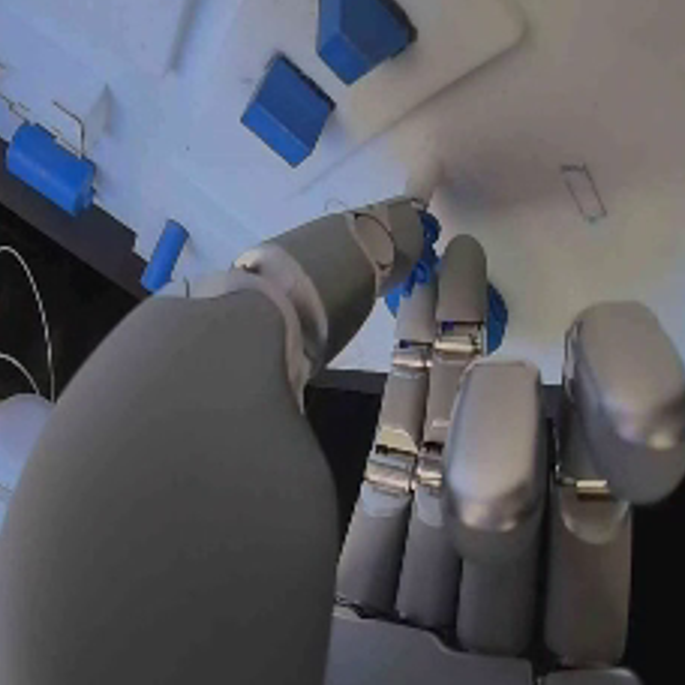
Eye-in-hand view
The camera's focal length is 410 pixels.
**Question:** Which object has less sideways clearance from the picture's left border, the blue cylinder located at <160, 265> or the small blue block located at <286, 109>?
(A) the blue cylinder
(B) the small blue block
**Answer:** (A)

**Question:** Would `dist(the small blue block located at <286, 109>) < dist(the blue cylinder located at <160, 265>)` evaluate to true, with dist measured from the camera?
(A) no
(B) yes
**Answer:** (B)

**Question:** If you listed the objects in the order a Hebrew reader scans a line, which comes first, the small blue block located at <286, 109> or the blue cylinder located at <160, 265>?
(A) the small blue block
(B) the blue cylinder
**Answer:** (A)

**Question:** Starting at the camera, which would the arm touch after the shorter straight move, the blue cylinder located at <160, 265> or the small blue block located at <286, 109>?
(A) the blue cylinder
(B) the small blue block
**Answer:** (B)

